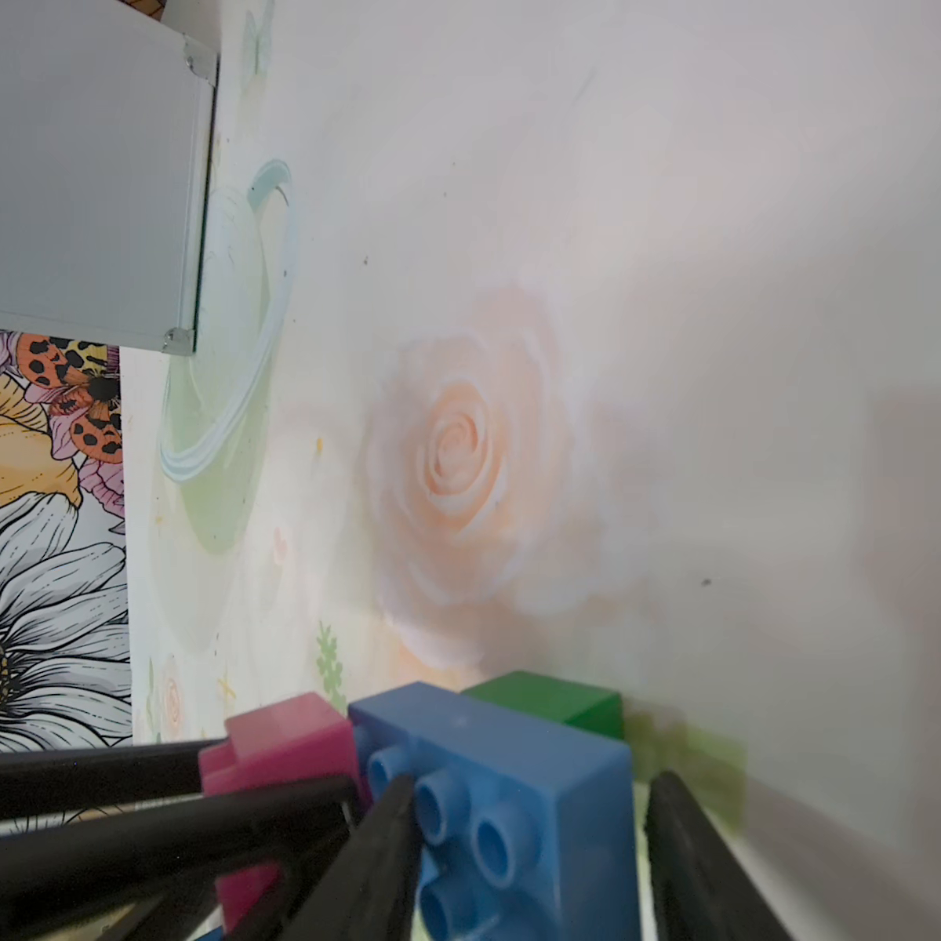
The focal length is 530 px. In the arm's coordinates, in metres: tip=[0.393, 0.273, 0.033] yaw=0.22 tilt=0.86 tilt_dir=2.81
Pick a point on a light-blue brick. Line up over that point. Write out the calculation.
Light-blue brick: pixel (524, 786)
Where the gripper would land: (536, 792)
Gap right in the image ≈ 0.005 m, after correcting for the viewing angle (in raw pixels, the point is left of the landing spot)
Gap up in the image ≈ 0.007 m
Image right, in the arm's axes = (cos(yaw), sin(yaw)) = (cos(0.22), sin(0.22)) = (0.976, 0.218)
Image up, in the arm's axes = (-sin(yaw), cos(yaw)) = (-0.218, 0.976)
Move = gap right × image right + gap up × image up = 0.005 × (0.976, 0.218) + 0.007 × (-0.218, 0.976) = (0.003, 0.008) m
Goal = tip + move = (0.393, 0.273) + (0.003, 0.008) = (0.396, 0.281) m
Distance to move = √(0.003² + 0.008²) = 0.009 m
Lined up to begin with (within 0.02 m)? 0.009 < 0.02, so yes
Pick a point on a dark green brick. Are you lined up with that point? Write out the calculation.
Dark green brick: pixel (586, 707)
Where the gripper would land: (536, 792)
Gap right in the image ≈ -0.006 m, after correcting for the viewing angle (in raw pixels, the point is right of the landing spot)
Gap up in the image ≈ 0.006 m
Image right, in the arm's axes = (cos(yaw), sin(yaw)) = (cos(0.22), sin(0.22)) = (0.976, 0.218)
Image up, in the arm's axes = (-sin(yaw), cos(yaw)) = (-0.218, 0.976)
Move = gap right × image right + gap up × image up = -0.006 × (0.976, 0.218) + 0.006 × (-0.218, 0.976) = (-0.007, 0.005) m
Goal = tip + move = (0.393, 0.273) + (-0.007, 0.005) = (0.386, 0.278) m
Distance to move = √((-0.007)² + 0.005²) = 0.009 m
Lined up (within 0.02 m)? 0.009 < 0.02, so yes
